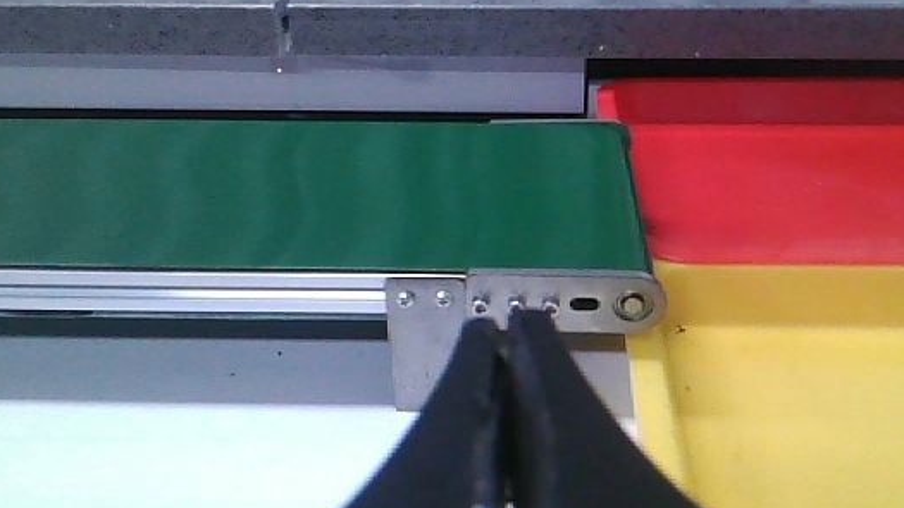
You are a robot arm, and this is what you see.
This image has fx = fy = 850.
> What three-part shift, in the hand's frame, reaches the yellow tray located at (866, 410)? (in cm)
right by 15.1, down by 16.0, forward by 20.4
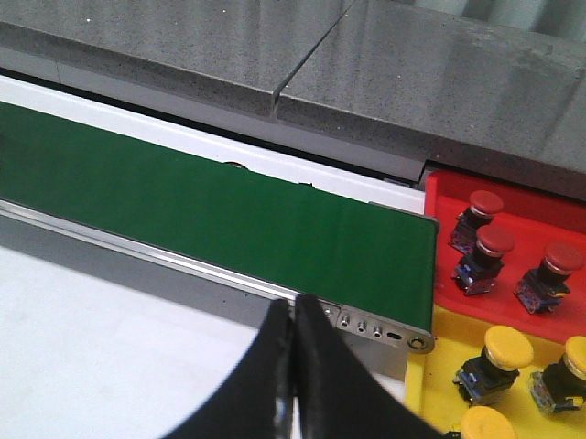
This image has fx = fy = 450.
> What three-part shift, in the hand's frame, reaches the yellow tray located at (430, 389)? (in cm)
right by 12.2, down by 22.5, forward by 22.9
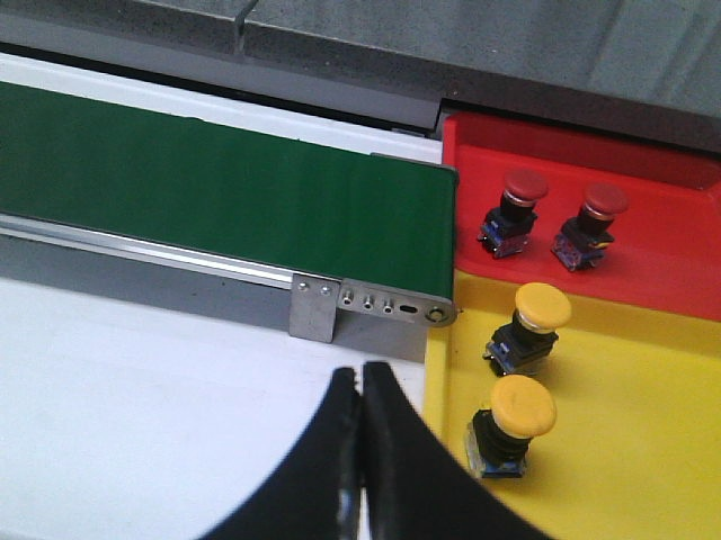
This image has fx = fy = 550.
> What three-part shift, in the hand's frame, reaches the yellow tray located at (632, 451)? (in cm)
right by 18.5, down by 19.0, forward by 21.8
